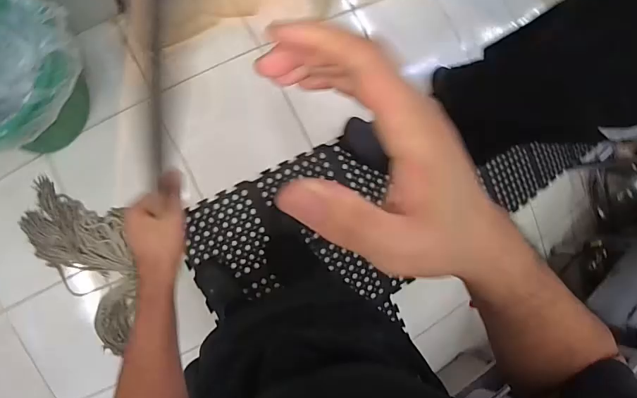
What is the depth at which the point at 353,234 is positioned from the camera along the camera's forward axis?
18.3cm

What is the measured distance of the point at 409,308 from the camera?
5.037 ft

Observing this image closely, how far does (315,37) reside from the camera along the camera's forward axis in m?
0.18

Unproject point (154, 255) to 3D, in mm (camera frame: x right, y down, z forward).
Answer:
(-197, 70, 496)

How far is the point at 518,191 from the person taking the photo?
5.708ft

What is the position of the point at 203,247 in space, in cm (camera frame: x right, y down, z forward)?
(-36.9, 15.7, 136.1)

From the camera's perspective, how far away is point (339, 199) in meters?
0.18

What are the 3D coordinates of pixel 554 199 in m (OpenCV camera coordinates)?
(1.099, 0.010, 1.787)

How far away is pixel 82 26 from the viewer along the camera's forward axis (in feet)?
3.71

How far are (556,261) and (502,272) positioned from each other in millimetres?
1848

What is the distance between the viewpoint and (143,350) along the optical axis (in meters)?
0.45

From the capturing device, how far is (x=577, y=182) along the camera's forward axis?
181.0cm

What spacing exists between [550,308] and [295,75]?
0.758ft

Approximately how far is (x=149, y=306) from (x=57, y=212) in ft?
3.09

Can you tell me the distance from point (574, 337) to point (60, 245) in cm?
134.0

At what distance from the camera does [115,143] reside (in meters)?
1.30
